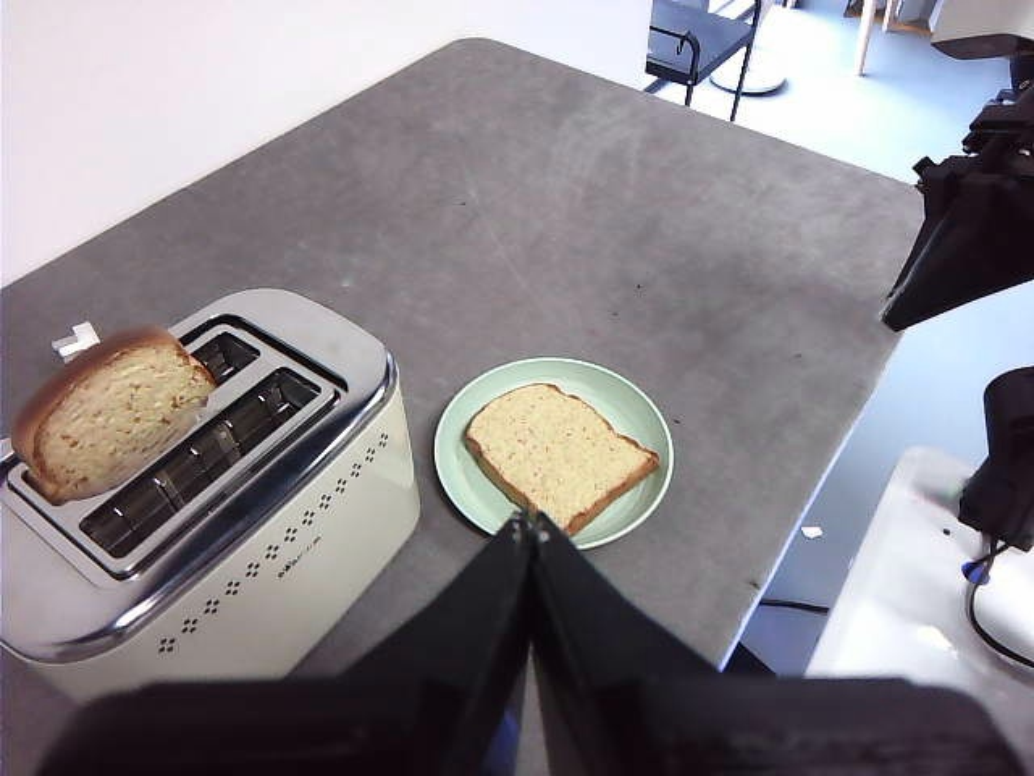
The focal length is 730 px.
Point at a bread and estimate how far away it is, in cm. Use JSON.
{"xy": [540, 443], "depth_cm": 63.5}
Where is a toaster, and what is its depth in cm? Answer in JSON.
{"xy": [214, 566], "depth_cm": 37.7}
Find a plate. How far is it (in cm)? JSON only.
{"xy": [630, 411], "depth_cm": 67.6}
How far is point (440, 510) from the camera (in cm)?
60.2
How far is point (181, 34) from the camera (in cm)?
82.8
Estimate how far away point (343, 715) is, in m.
0.054
